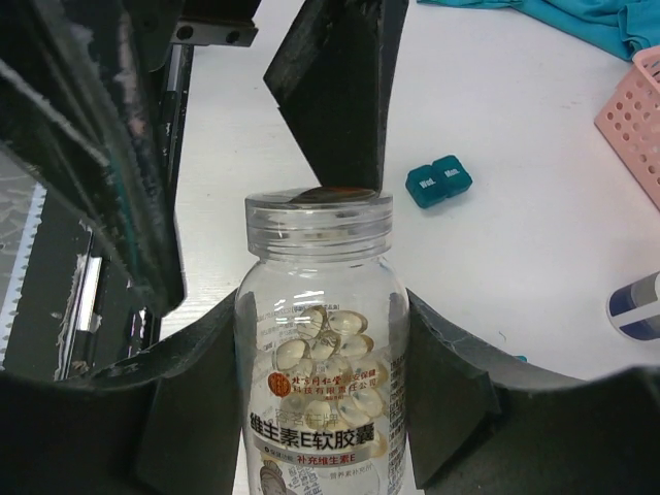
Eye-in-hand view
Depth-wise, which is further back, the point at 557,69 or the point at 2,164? the point at 557,69
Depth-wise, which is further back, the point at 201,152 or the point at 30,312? the point at 201,152
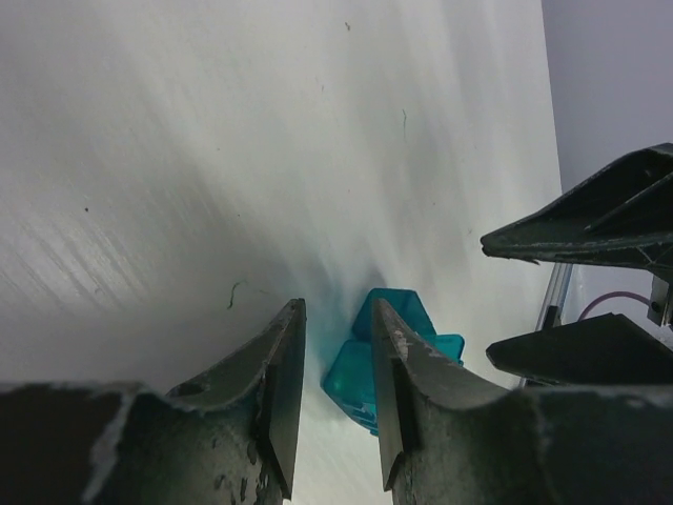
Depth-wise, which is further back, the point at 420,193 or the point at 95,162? the point at 420,193
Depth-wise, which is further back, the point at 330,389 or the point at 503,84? the point at 503,84
